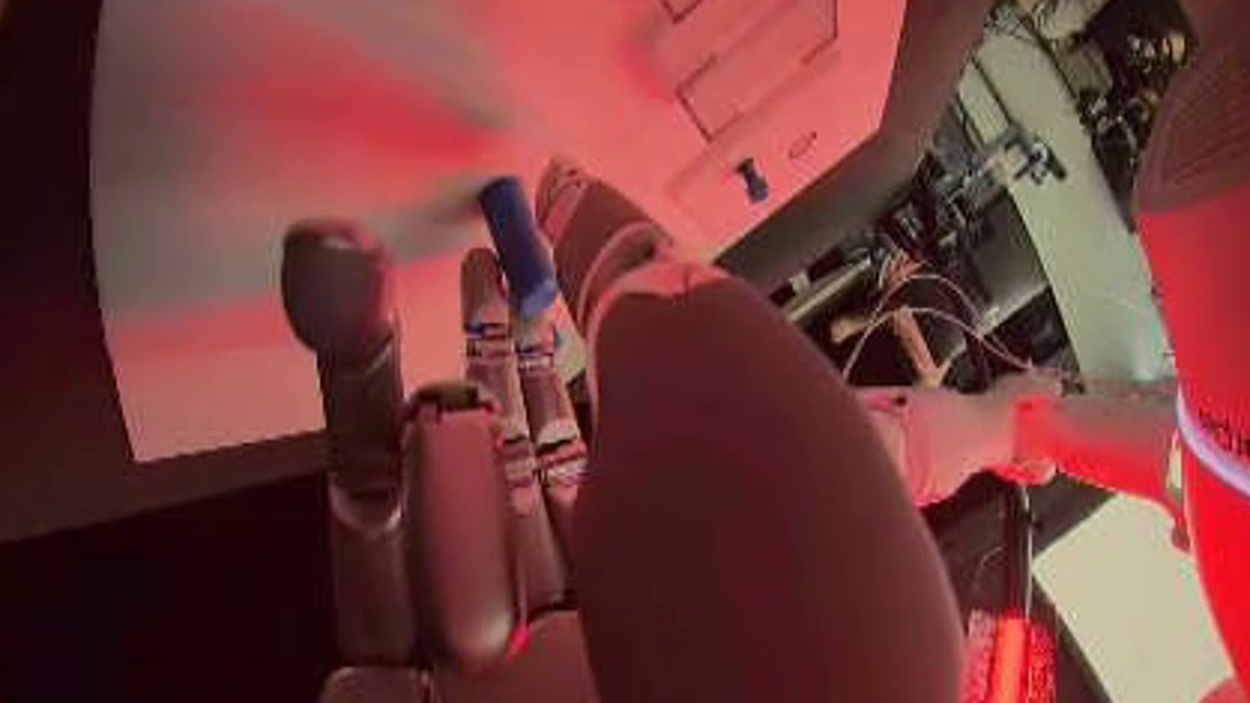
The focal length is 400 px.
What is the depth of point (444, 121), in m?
0.10
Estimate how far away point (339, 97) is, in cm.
7.8
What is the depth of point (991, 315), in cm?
113.3
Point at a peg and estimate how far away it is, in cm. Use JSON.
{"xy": [515, 243], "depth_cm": 12.6}
